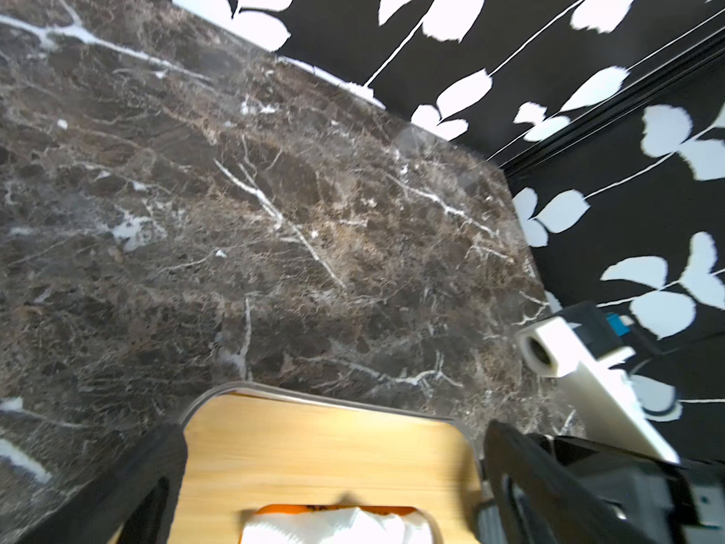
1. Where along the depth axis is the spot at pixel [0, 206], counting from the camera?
16.2 centimeters
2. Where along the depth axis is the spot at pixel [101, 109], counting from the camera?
21.5 centimeters
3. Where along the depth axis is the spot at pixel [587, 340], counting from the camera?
20.6 centimeters
